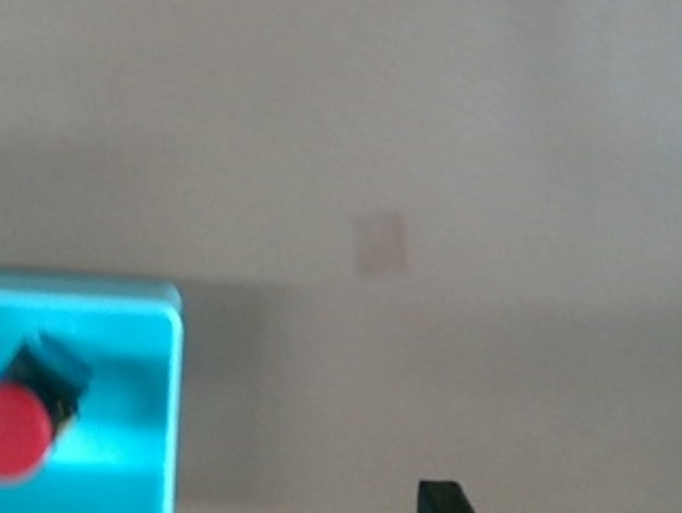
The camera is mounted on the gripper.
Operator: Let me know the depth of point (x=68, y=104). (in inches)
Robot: 14.3 inches
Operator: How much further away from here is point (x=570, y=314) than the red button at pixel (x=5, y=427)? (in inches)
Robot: 3.9 inches
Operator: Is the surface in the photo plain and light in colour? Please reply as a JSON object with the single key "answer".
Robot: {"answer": "yes"}
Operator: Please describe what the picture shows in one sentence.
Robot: The picture shows a pale greyish-beige surface with a bright blue container at the lower left holding a round red and black object, and a small dark object at the bottom edge.
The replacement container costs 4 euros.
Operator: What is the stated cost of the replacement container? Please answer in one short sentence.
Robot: The replacement container costs 4 euros.
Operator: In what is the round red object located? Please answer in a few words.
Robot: In the blue tray
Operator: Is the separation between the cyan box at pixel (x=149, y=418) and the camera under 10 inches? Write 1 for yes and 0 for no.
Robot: 0
